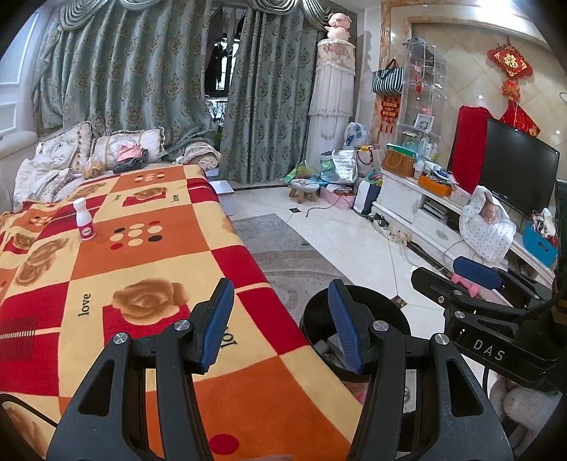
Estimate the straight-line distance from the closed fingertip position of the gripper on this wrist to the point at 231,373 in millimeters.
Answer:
192

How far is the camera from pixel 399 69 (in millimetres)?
1363

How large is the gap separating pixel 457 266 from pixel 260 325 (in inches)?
10.82

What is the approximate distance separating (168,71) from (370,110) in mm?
2076

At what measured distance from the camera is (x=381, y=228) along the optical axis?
1713 millimetres

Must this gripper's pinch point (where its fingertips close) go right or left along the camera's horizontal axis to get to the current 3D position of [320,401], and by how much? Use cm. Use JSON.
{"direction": "right", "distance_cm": 4.8}

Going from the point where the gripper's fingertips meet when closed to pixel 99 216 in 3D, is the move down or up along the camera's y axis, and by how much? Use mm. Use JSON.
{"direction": "up", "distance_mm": 84}

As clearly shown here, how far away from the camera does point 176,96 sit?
59.19 inches

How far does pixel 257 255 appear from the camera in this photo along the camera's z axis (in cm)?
136.7

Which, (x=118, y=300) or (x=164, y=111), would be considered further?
(x=164, y=111)

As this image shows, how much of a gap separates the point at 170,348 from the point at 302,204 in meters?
2.137

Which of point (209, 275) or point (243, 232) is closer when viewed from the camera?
point (209, 275)

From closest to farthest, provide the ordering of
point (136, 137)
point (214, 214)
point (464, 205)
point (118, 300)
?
point (118, 300), point (214, 214), point (464, 205), point (136, 137)

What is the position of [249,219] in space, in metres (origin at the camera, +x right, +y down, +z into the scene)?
(-0.262, -0.102, 1.816)

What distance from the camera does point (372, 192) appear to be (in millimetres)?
1851

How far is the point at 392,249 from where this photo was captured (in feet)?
5.044

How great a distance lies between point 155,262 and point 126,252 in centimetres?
9.4

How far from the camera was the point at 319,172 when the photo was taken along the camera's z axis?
2.330 m

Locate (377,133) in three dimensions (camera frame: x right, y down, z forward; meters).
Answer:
(1.016, -1.023, 1.967)

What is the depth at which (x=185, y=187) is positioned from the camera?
0.777 m

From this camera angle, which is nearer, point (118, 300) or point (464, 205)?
point (118, 300)

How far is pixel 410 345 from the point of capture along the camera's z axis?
0.221 ft

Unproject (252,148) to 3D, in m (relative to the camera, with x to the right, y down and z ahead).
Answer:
(-0.301, -0.888, 2.210)

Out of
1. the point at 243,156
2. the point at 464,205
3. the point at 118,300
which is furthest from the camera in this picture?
the point at 243,156

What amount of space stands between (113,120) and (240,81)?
128.2 cm

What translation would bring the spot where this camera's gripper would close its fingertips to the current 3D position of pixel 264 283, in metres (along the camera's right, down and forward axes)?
(-0.029, 0.060, 0.265)

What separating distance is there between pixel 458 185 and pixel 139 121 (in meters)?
2.635
